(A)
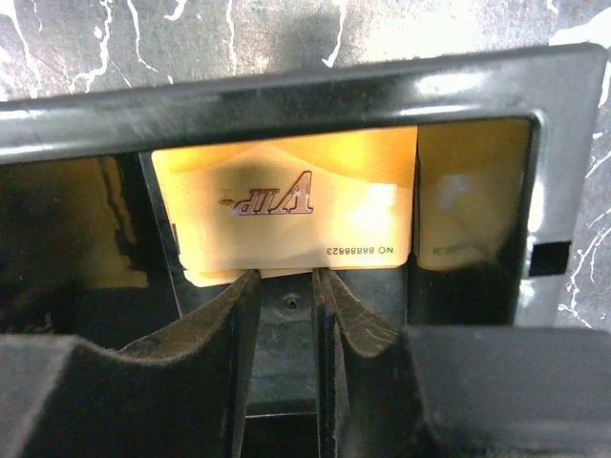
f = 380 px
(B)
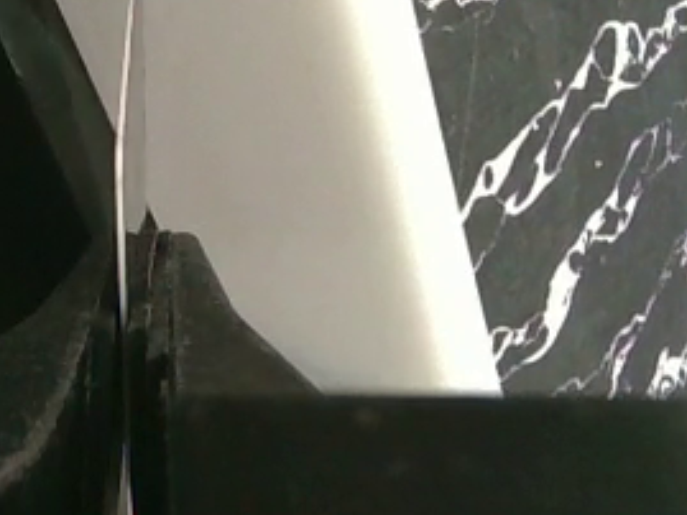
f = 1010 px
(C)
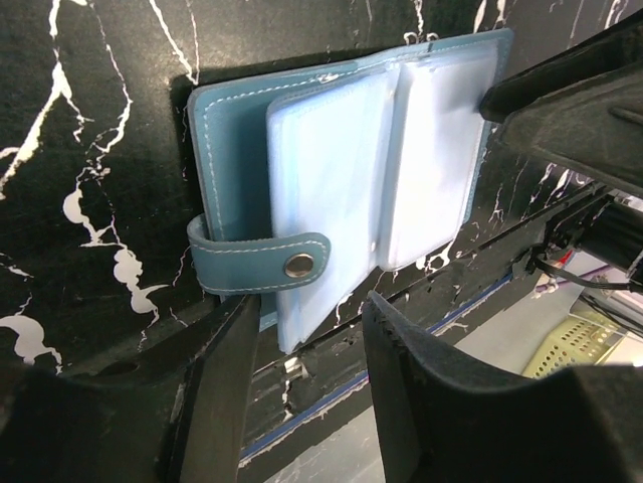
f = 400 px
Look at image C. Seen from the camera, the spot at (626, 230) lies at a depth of 39 centimetres.
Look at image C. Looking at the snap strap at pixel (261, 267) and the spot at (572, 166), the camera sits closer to the snap strap at pixel (261, 267).
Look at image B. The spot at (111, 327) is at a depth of 10 centimetres.
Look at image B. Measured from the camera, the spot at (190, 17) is 13 centimetres away.
